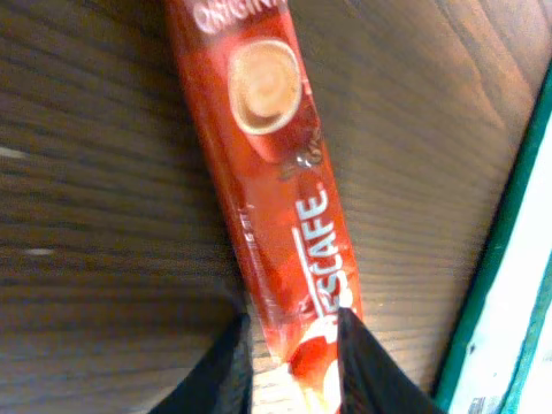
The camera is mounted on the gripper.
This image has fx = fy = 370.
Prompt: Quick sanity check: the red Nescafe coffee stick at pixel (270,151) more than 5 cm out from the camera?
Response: Yes.

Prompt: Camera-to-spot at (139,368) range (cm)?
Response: 8.2

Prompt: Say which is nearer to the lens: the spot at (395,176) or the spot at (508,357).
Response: spot at (395,176)

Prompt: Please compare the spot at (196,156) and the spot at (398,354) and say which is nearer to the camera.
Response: spot at (196,156)

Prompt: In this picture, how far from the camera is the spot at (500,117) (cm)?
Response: 15.1

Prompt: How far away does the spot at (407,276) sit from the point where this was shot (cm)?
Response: 13.8

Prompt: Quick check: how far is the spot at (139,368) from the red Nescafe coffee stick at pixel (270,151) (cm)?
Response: 5.6

